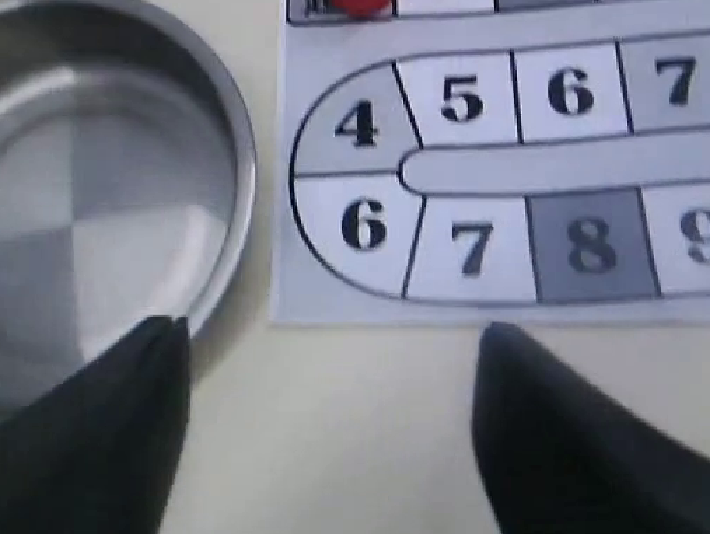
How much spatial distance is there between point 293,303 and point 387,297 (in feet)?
0.128

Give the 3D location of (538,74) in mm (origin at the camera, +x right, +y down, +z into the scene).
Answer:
(82, -86, 305)

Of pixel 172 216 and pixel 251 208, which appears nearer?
pixel 251 208

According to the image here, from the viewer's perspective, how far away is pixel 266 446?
27.4 centimetres

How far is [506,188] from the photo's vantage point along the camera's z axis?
293 mm

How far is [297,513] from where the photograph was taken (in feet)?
0.874

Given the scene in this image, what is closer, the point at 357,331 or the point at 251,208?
the point at 251,208

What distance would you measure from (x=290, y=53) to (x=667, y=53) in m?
0.168

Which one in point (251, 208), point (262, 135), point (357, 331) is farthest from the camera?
point (262, 135)

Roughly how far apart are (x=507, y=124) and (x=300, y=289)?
11.6cm

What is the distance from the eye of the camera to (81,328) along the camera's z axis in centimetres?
29.1

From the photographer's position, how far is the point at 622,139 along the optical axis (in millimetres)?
295

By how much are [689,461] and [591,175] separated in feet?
0.745

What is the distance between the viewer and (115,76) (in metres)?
0.318

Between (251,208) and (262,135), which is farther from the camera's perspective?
(262,135)

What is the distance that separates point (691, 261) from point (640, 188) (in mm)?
35

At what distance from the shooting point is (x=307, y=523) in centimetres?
26.5

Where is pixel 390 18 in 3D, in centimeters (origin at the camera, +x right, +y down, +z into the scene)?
(1.7, -11.7, 31.9)

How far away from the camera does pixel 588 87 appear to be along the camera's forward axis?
30.2 cm

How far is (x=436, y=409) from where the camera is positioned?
27.2 cm

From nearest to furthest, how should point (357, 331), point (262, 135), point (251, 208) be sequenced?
1. point (251, 208)
2. point (357, 331)
3. point (262, 135)

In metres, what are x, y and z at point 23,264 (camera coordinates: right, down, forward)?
(-0.145, -0.001, 0.301)
